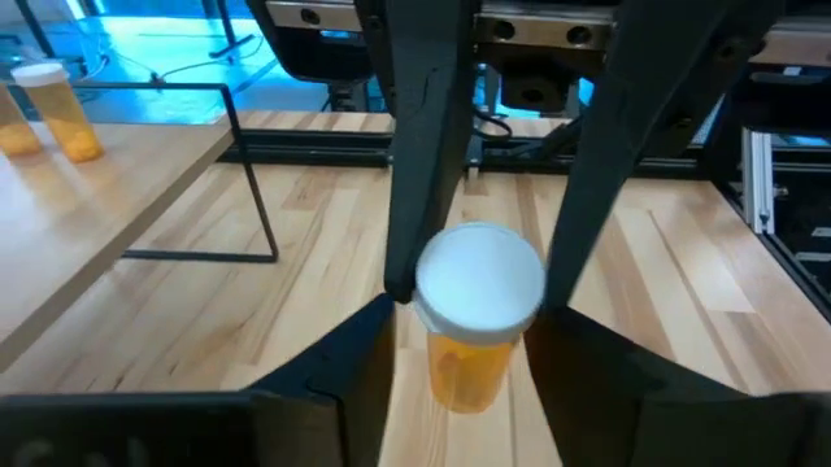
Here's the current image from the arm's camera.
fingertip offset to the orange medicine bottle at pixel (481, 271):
0 centimeters right; 2 centimeters up; 1 centimeter back
